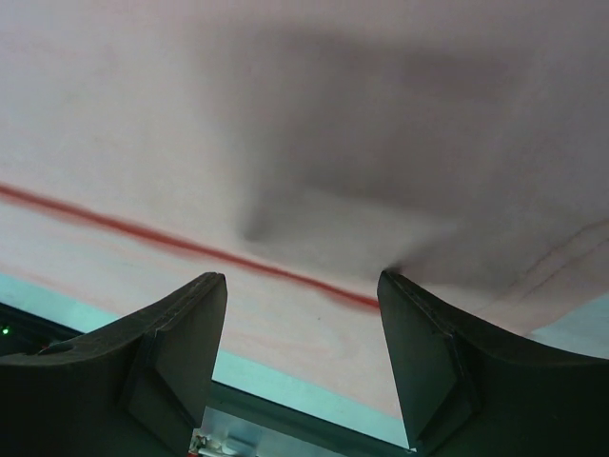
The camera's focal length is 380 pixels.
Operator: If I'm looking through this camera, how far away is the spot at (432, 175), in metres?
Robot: 0.106 m
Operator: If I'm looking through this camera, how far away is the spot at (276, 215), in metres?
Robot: 0.142 m
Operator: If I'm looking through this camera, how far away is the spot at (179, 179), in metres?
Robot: 0.143 m
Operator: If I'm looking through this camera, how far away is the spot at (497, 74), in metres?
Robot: 0.080 m
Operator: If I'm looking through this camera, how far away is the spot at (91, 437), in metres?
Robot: 0.060 m
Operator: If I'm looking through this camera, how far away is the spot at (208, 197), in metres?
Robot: 0.146 m
